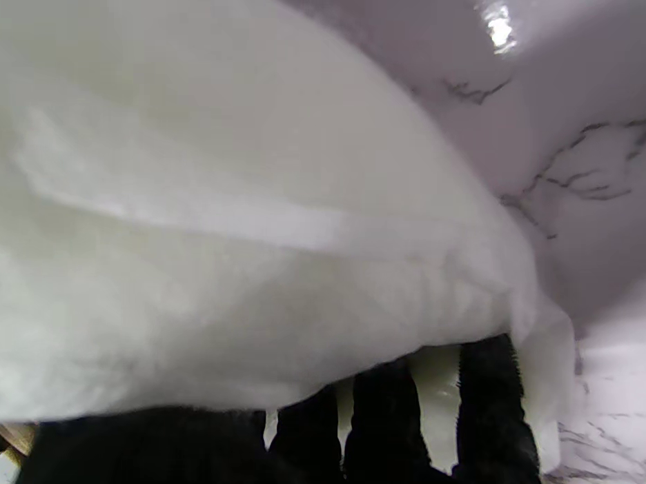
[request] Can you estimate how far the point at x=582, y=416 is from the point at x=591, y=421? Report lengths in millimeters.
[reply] My estimate is 4 millimeters.
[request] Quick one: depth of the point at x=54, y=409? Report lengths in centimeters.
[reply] It's about 6.1 centimeters away.
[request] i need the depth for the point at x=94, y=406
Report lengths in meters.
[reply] I'd estimate 0.062 meters.
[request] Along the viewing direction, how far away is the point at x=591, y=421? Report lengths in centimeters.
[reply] I'd estimate 15.8 centimeters.
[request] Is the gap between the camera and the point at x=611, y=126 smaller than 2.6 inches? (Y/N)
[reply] N
